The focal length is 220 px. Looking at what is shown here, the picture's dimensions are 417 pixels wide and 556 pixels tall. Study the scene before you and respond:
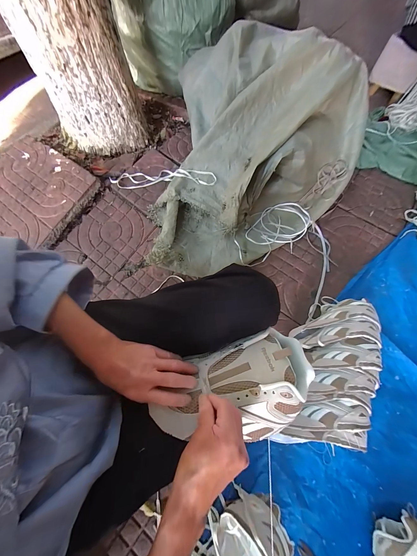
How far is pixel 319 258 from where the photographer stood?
794 millimetres

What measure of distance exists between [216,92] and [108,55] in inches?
14.35

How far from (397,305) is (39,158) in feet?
4.703

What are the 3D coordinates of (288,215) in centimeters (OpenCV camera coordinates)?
(31.0, -24.2, 83.2)

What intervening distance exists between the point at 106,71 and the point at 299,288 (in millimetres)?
971

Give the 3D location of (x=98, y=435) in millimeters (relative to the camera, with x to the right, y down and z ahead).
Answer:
(-147, 211, 296)

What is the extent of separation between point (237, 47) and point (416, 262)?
3.186 ft

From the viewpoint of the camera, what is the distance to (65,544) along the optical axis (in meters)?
0.253

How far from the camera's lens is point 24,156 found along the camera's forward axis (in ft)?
2.833

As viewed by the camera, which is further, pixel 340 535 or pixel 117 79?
pixel 117 79

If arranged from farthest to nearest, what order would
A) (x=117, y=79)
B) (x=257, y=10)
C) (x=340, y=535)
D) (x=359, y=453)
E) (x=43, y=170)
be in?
(x=257, y=10) > (x=43, y=170) > (x=117, y=79) > (x=359, y=453) > (x=340, y=535)

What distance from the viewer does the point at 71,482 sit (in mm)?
257

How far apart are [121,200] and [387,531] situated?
3.861 ft

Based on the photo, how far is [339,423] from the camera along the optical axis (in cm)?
48.6

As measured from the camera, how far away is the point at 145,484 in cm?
32.7

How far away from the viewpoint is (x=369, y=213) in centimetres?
86.7

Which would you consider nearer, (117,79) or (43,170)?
(117,79)

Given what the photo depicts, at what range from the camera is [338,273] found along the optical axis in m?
0.772

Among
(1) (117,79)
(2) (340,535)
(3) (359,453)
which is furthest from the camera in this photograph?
(1) (117,79)

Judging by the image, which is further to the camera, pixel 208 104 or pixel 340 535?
pixel 208 104

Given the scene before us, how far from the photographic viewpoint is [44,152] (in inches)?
33.76

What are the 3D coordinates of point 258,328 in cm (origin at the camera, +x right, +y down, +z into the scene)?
(7.7, 7.8, 34.0)

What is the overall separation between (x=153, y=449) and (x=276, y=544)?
1.050 ft
